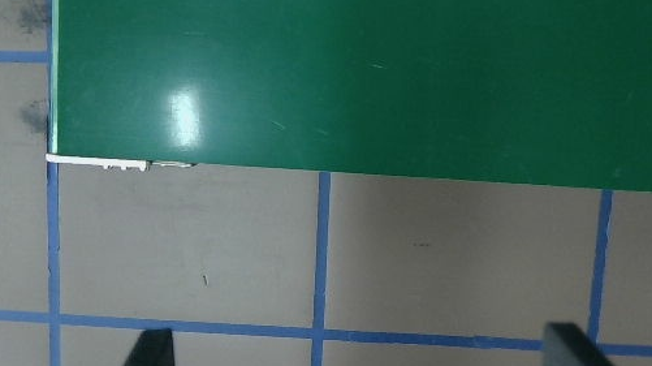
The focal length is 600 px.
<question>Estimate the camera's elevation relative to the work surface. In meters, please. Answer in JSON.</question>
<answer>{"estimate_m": 0.519}</answer>
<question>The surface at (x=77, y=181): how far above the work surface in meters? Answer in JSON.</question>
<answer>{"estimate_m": 0.000}</answer>
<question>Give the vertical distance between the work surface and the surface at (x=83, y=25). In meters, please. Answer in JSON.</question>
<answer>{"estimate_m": 0.070}</answer>
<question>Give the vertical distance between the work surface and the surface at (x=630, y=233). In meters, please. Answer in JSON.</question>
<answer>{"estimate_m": 0.000}</answer>
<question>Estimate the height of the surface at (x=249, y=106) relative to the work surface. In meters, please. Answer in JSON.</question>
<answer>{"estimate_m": 0.071}</answer>
